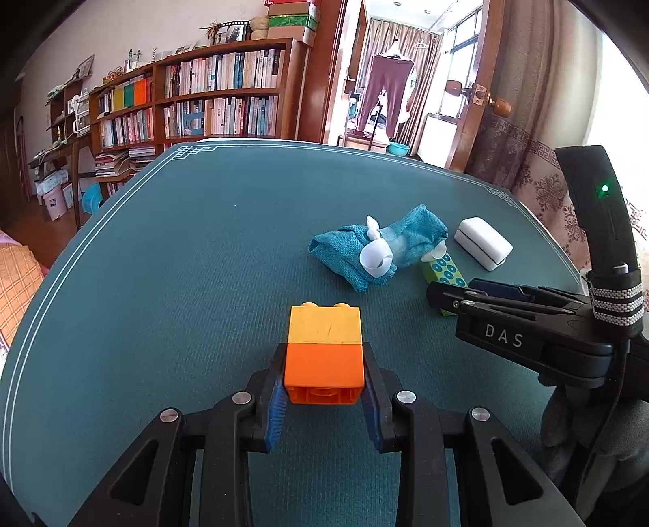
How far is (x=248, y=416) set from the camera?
74mm

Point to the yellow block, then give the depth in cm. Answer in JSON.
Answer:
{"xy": [325, 324], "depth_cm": 10.7}

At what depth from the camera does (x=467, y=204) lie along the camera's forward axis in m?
0.342

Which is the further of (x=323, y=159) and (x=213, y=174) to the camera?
(x=323, y=159)

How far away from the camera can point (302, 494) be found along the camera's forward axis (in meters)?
0.088

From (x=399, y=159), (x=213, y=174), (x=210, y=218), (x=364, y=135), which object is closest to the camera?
(x=210, y=218)

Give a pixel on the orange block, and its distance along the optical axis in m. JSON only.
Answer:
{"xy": [323, 371], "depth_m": 0.093}

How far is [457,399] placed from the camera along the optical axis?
13.2 centimetres

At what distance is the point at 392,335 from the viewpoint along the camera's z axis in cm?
16.1

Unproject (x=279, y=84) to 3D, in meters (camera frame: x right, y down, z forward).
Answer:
(-0.204, -0.871, 0.808)

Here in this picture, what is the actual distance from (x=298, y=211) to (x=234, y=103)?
3.781ft

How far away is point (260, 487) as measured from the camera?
0.287ft

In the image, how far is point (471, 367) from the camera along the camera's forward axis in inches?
5.87

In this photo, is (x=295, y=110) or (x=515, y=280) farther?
(x=295, y=110)

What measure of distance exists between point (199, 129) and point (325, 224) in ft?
4.274

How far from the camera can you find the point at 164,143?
3.490 feet

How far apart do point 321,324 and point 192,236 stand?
164 mm

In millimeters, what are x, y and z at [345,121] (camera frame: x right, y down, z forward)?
(217, -1927, 2479)

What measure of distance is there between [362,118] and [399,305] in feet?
9.010
